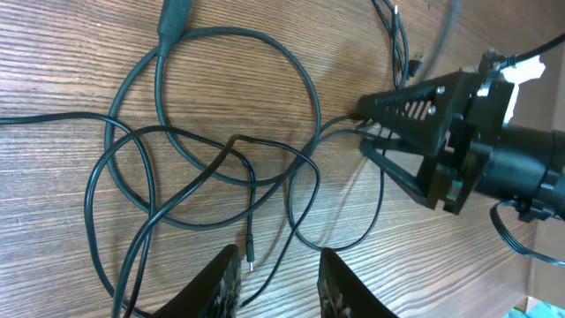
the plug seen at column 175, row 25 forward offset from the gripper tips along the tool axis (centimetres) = 11.4
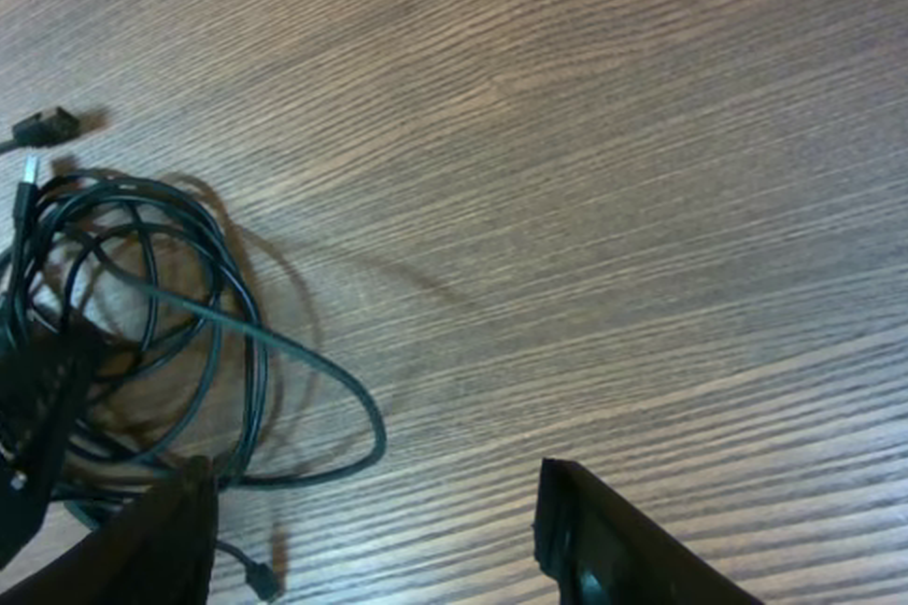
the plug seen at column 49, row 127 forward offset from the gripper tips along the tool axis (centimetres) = 19.8
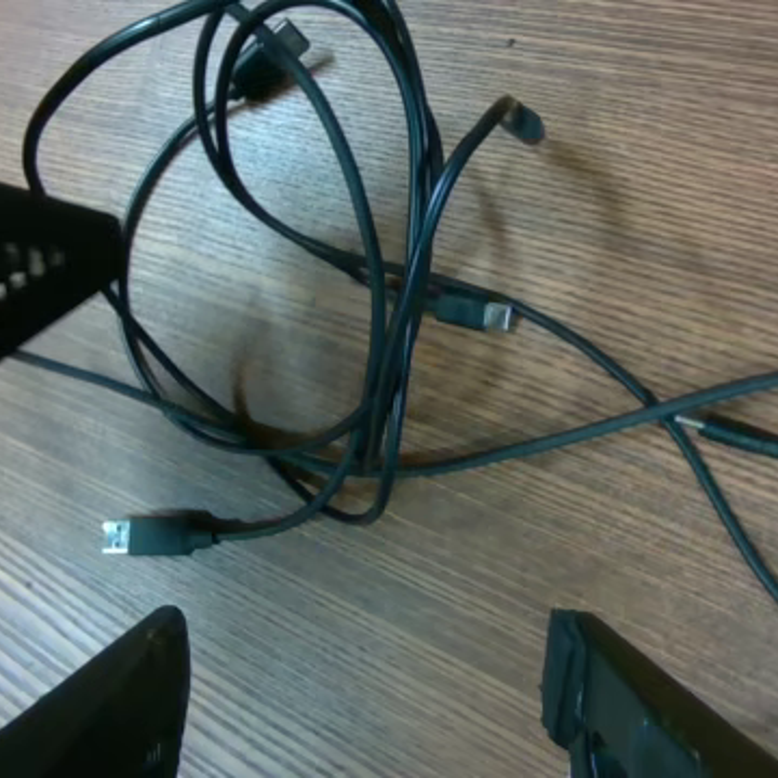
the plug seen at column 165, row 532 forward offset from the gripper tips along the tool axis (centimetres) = 13.3
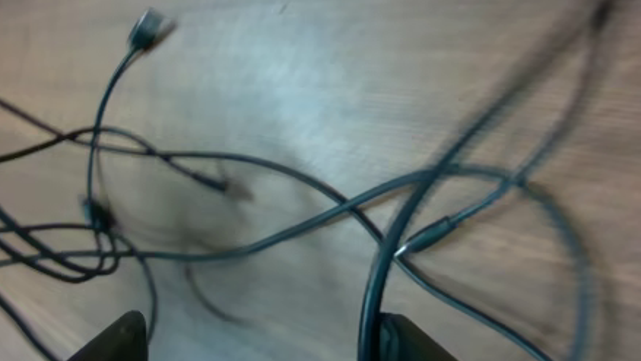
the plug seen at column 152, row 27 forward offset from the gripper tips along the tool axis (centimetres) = 27.1
